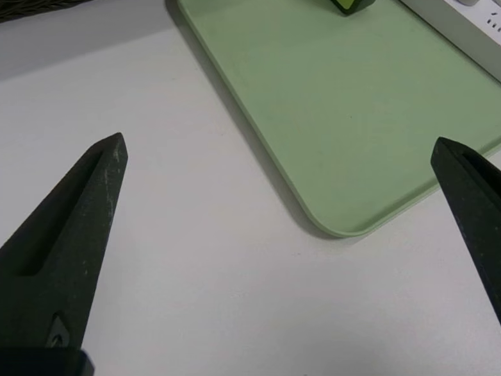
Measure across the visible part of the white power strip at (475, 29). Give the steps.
Actual span: about 5.4 cm
Edges: (460, 48), (496, 4)
Span in pixels = sqrt((496 - 460)^2 + (48 - 4)^2) = 57 px
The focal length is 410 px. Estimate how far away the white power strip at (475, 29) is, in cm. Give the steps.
Depth = focal length * actual span / span in pixels = 410 * 5.4 / 57 = 38.8 cm
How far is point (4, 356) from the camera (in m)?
0.059
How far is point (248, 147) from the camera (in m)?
0.320
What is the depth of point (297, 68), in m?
0.360
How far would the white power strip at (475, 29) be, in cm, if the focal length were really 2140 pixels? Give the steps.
Depth = focal length * actual span / span in pixels = 2140 * 5.4 / 57 = 202.7 cm
